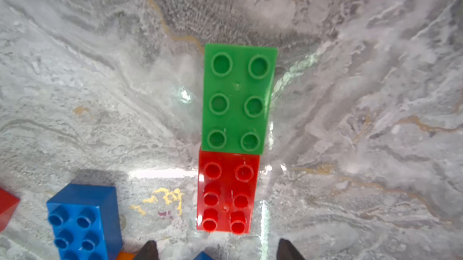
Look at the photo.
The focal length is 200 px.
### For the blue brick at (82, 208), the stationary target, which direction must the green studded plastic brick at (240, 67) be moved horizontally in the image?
left

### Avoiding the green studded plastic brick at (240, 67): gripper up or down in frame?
down

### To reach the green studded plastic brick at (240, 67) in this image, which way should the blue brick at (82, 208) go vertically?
up

